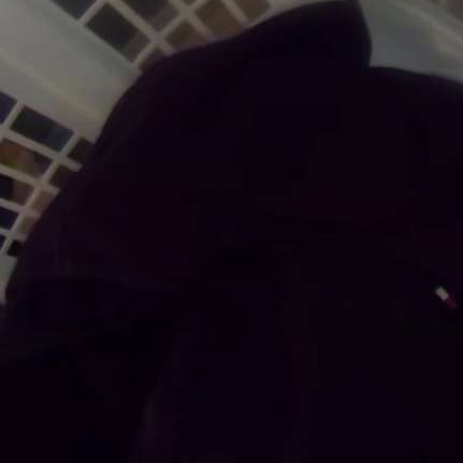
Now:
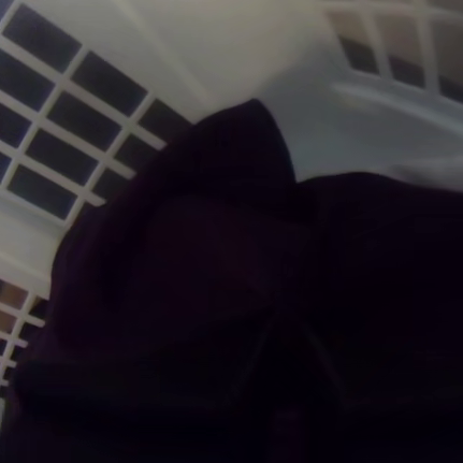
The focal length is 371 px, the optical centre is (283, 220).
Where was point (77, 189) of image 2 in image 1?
[153, 35]
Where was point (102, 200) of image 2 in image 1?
[171, 48]
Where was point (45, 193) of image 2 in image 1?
[119, 34]
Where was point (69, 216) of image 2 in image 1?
[137, 59]
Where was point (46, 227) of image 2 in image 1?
[115, 67]
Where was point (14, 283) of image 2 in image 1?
[62, 122]
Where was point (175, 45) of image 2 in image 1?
out of view
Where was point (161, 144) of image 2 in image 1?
[237, 9]
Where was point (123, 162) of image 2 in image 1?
[199, 18]
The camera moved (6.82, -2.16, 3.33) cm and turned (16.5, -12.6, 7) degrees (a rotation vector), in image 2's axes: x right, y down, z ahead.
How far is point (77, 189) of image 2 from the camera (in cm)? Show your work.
Match in image 1: (153, 35)
Lens distortion: too large to triangulate
Estimated depth ≈ 16.5 cm
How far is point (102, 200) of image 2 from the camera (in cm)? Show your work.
Match in image 1: (171, 48)
Lens distortion: too large to triangulate
Estimated depth ≈ 17.5 cm
